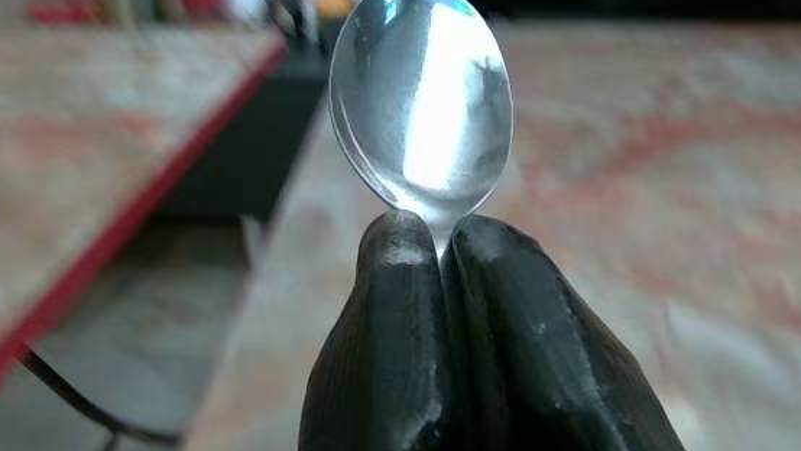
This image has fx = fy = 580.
The spoon at column 421, row 91 appears at a camera distance of 4.8 in.
Edge to edge, the spoon at column 421, row 91 spans 1.8 in.
